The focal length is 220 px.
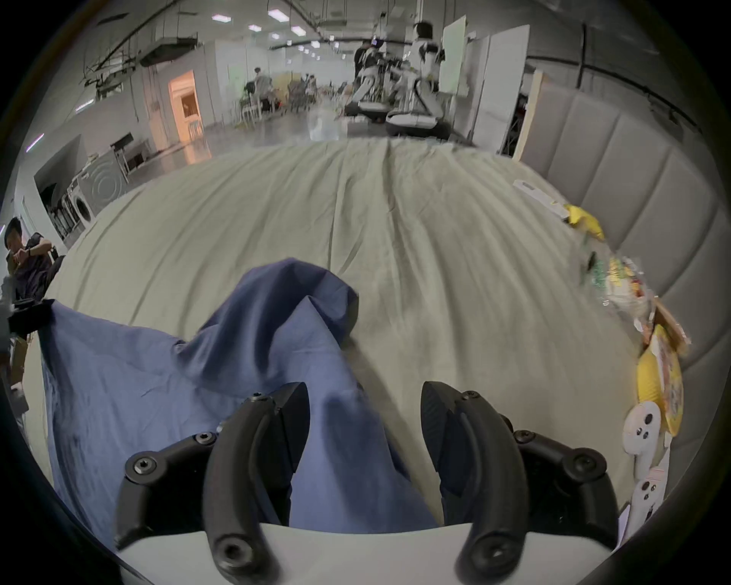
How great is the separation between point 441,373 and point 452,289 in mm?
84

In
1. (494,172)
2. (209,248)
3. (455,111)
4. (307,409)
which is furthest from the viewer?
(455,111)

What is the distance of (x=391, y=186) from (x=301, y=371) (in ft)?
0.963

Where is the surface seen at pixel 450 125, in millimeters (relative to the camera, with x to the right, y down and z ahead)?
(922, -1833, 1785)

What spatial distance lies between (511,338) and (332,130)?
3.445 meters

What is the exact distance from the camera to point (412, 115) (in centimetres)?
173.2

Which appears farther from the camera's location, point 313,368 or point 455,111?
point 455,111

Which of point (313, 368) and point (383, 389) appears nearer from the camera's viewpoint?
point (383, 389)

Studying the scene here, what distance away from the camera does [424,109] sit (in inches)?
71.67

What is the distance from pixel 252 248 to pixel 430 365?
0.220 meters

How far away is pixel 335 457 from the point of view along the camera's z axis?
0.133 metres

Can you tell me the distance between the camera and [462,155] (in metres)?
0.471

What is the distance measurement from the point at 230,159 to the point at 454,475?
743 mm

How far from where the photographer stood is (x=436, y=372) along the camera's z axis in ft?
0.489

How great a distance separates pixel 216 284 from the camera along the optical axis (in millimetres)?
191

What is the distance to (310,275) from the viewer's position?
19.1 cm

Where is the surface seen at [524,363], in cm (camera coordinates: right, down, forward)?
(13.8, 6.2, 15.0)

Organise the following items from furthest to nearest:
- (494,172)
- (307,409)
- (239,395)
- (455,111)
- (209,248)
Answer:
(455,111), (494,172), (209,248), (239,395), (307,409)

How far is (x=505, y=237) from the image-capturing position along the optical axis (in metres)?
0.252

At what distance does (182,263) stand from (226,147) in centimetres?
388.4

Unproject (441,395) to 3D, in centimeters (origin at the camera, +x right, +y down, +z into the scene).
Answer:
(4.1, 5.6, 10.5)

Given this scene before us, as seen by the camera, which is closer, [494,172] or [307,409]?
[307,409]

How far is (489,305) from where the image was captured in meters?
0.185
